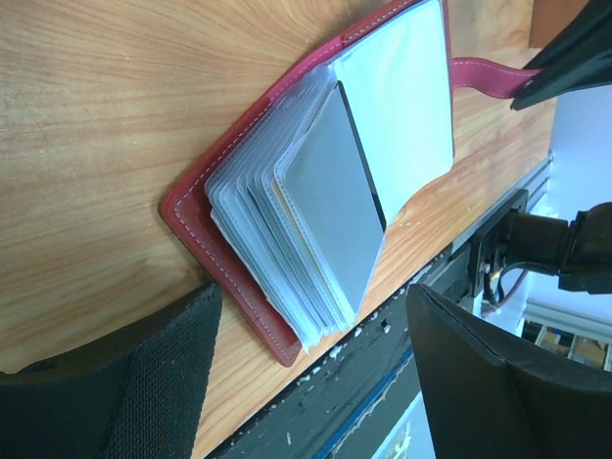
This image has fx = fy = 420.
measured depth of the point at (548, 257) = 432 mm
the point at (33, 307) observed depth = 105 mm
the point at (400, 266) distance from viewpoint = 283 mm
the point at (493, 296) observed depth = 491 mm
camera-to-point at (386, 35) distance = 170 mm
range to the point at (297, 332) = 175 mm
